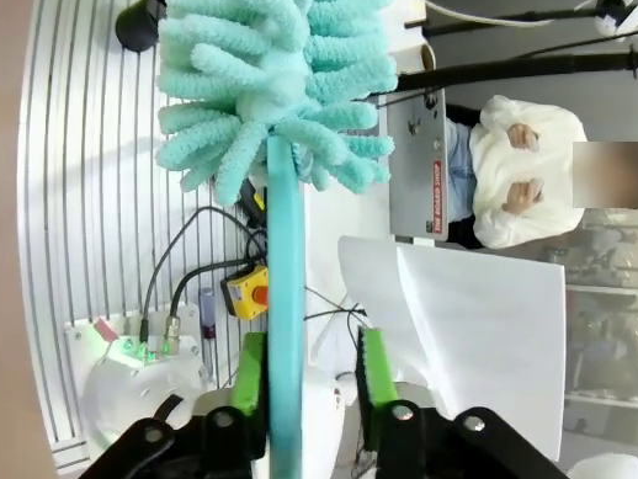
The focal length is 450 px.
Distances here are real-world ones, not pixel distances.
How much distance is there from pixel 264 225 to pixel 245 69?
2.454ft

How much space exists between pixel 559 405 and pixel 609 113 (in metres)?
1.81

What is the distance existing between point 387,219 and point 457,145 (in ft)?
2.16

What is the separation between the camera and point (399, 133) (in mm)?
1001

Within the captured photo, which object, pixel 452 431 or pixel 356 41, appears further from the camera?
pixel 356 41

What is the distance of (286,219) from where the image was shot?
5.03 inches

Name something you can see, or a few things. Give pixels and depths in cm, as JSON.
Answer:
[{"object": "flat teal handle", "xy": [285, 305], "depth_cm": 12.6}]

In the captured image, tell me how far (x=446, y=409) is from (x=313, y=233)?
464 millimetres

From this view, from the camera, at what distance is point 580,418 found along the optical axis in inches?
85.74

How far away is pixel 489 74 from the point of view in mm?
375

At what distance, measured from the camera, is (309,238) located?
839 mm

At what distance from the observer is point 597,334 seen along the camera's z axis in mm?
2097

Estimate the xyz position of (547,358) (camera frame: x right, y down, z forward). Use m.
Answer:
(0.355, 0.184, 0.615)

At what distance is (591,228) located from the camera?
6.784 feet

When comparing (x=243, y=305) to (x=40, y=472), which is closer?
(x=40, y=472)

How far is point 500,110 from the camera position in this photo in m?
1.50

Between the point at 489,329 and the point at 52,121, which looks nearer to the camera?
the point at 52,121

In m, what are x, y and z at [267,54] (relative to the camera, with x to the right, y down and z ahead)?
(-0.014, -0.054, 0.122)
